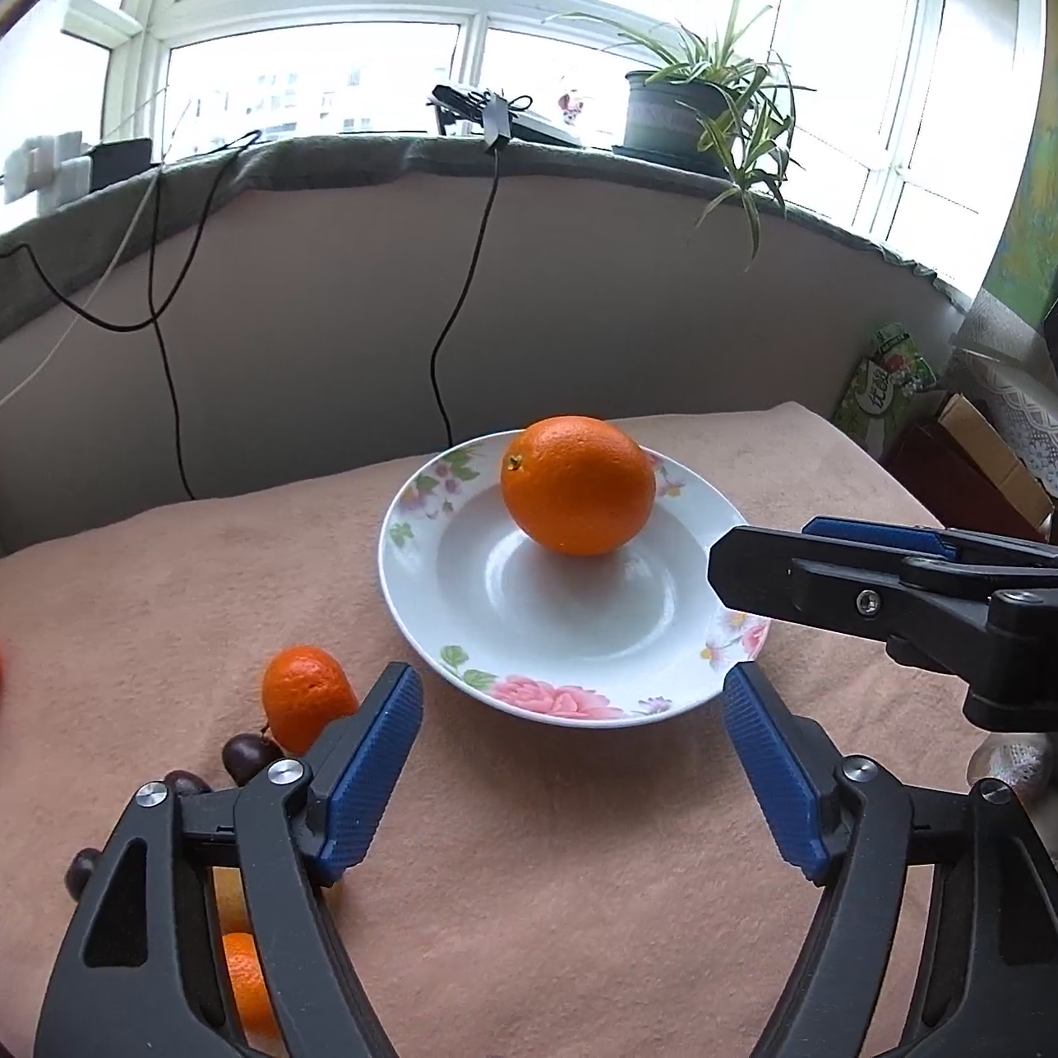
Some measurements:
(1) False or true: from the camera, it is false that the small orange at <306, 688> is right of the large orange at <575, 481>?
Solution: True
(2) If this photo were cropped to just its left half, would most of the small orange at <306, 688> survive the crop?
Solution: Yes
